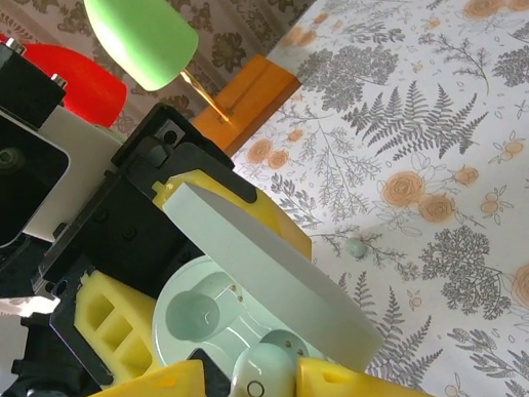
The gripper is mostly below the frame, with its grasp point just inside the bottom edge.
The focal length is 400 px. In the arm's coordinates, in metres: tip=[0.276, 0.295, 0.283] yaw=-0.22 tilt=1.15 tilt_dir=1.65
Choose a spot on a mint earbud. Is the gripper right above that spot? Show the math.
Mint earbud: at (262, 382)
Going straight down, the gripper lands at: (253, 379)
Gap right in the picture ≈ 0.001 m
Gap up in the picture ≈ -0.001 m
Picture right, in the arm's axes = (cos(yaw), sin(yaw)) = (cos(-0.22), sin(-0.22)) = (0.976, -0.218)
Picture up, in the arm's axes = (-sin(yaw), cos(yaw)) = (0.218, 0.976)
Move = gap right × picture right + gap up × picture up = 0.001 × (0.976, -0.218) + (-0.001) × (0.218, 0.976) = (0.001, -0.001) m
Target = tip + move = (0.276, 0.295) + (0.001, -0.001) = (0.277, 0.294) m
Length of the move = √(0.001² + (-0.001)²) = 0.001 m
Lined up (within 0.02 m)? 0.001 < 0.02, so yes
